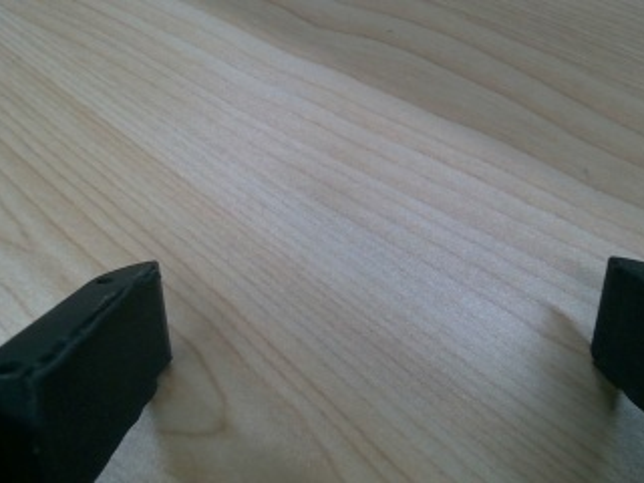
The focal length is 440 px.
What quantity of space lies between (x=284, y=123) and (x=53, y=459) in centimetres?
9.6

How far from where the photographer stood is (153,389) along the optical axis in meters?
0.086

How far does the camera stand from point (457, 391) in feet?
0.299

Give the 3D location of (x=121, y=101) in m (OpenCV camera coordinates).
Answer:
(-0.059, -0.042, 0.132)

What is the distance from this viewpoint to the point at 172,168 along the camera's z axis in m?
0.120

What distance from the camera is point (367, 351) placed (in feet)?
0.315

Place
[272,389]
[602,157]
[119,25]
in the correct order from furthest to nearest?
[119,25] → [602,157] → [272,389]

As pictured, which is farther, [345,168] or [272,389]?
[345,168]

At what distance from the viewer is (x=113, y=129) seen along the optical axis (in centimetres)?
12.7

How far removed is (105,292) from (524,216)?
0.313 feet

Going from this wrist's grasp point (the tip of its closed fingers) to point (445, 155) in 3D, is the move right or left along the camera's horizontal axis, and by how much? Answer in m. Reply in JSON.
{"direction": "right", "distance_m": 0.020}

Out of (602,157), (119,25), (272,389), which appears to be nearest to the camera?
(272,389)

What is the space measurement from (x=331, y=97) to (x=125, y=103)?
0.200ft

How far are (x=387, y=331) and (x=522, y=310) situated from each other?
0.032 metres

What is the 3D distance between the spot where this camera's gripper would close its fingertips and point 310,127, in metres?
0.044

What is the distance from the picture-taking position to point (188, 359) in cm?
9.7

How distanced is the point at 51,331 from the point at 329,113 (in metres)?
0.091

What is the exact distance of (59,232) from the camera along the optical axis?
0.369 ft

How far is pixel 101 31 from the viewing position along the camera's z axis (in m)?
0.147

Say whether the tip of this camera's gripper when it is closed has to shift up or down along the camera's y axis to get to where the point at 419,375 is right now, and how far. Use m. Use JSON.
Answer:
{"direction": "down", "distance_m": 0.022}

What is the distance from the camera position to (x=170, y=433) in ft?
0.295

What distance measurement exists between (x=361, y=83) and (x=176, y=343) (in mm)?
90

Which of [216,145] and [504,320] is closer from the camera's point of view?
[504,320]

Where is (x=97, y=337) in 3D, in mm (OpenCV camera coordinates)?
(-32, 14, 63)

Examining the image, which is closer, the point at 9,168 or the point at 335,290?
the point at 335,290

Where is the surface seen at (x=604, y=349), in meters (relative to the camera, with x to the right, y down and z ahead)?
(0.054, 0.021, 0.081)

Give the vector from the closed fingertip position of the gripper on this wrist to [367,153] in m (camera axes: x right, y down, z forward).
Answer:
(-0.001, -0.031, 0.008)
